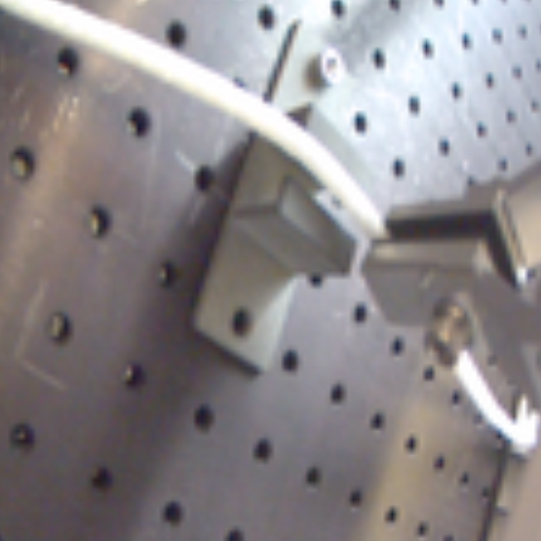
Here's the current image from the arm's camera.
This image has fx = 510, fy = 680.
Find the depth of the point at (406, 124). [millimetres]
about 209 millimeters
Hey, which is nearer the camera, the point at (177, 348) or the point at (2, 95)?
the point at (2, 95)
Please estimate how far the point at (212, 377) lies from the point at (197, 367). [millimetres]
about 6 millimeters
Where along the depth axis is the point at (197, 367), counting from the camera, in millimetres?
about 154 millimeters
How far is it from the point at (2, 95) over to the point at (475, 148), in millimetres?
about 211 millimeters
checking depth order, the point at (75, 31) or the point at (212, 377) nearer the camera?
the point at (75, 31)
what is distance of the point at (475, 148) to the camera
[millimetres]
about 240 millimeters
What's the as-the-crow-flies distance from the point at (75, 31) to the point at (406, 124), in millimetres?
about 141 millimeters
